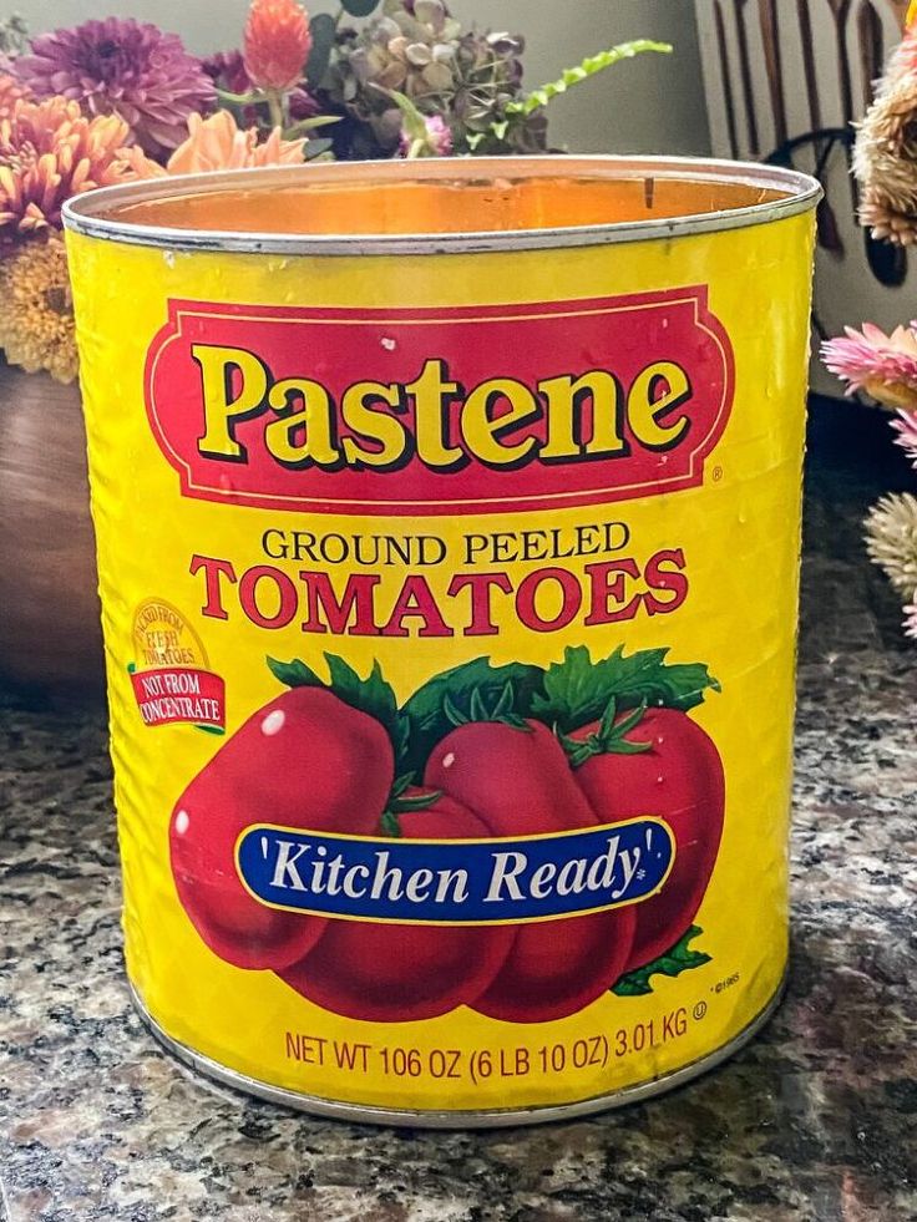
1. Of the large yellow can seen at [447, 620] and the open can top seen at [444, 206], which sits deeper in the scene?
the open can top
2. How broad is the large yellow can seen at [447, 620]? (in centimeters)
around 13.5 centimeters
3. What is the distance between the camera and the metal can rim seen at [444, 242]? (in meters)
around 0.419 meters
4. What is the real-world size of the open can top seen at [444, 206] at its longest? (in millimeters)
around 175 millimeters
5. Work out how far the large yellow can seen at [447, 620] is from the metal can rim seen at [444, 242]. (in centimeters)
around 7.2 centimeters
